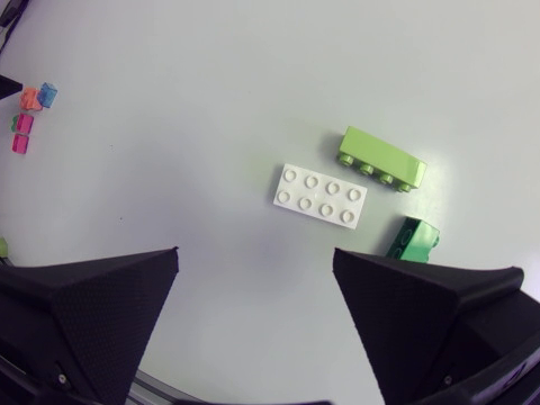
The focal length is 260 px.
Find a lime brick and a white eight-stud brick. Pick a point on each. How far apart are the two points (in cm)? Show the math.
Lime brick: pixel (381, 159), depth ≈ 15.7 cm
White eight-stud brick: pixel (320, 196), depth ≈ 17.7 cm
Difference across the image ≈ 4.6 cm
Depth difference = 17.7 - 15.7 = 2.0 cm
Distance = √(difference across the image² + depth difference²) = √(4.6² + 2.0²) = 5.0 cm
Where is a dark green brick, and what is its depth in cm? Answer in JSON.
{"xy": [412, 239], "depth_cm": 15.0}
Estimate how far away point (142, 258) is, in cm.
8.6
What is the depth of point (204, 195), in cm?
21.9
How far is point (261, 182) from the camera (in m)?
0.207
